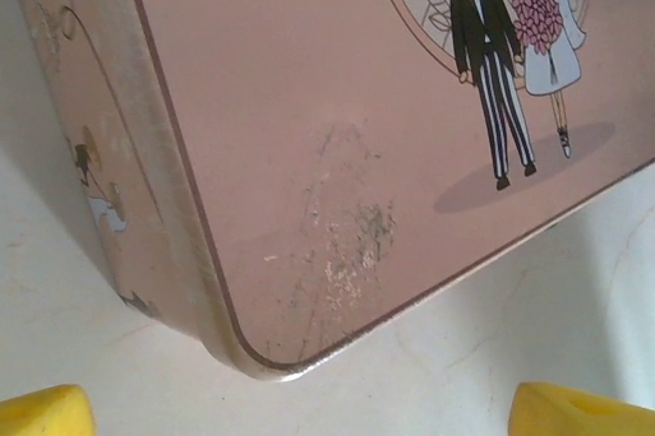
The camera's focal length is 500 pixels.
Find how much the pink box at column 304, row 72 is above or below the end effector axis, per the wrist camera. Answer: 55 millimetres up
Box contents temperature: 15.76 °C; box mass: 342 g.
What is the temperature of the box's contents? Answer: The temperature of the box's contents is 15.76 °C.
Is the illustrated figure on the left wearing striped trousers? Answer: Yes, the figure's trousers have dark and light stripes.
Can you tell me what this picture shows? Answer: A close-up of a scuffed pink box with an illustrated couple on it, resting on a pale surface, with two yellow gripper tips at the bottom edges.
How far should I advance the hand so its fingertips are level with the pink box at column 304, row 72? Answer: 42 millimetres
